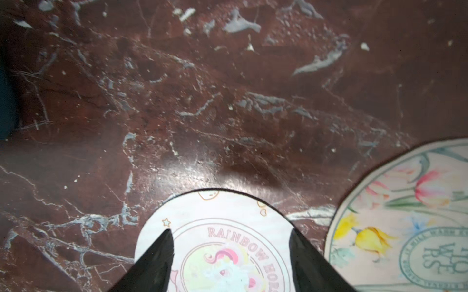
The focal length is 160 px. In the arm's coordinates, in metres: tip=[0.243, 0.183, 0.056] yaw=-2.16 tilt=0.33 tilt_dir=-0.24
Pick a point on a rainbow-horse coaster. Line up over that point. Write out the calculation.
Rainbow-horse coaster: pixel (222, 242)
Going straight down, the gripper lands at: (237, 197)
Offset right in the image: about -0.013 m
Offset up in the image: about -0.044 m
Image right, in the arm's axes = (cos(yaw), sin(yaw)) = (cos(-2.16), sin(-2.16)) = (-0.556, -0.831)
Image up, in the arm's axes = (-sin(yaw), cos(yaw)) = (0.831, -0.556)
Move = offset right * image right + offset up * image up = -0.013 * (-0.556, -0.831) + (-0.044) * (0.831, -0.556) = (-0.029, 0.035) m
Target = tip + move = (0.243, 0.183) + (-0.029, 0.035) = (0.214, 0.218) m
Length of the move = sqrt((-0.029)^2 + 0.035^2) = 0.045 m
Lined up to begin with (within 0.02 m)? 0.045 >= 0.02, so no
